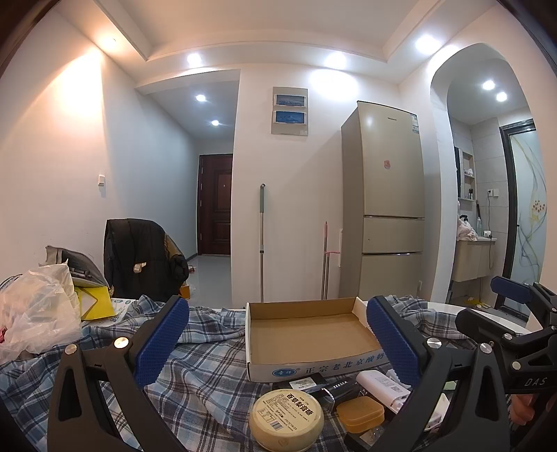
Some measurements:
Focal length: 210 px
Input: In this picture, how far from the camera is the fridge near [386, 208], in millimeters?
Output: roughly 1280 mm
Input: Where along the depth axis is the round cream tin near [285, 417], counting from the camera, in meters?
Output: roughly 0.141 m
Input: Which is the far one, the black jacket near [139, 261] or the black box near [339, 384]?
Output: the black jacket
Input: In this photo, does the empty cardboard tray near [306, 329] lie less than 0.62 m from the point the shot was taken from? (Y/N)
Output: Y
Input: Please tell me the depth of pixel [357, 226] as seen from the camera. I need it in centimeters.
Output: roughly 140.8 cm
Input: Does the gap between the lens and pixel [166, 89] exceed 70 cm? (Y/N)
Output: Y
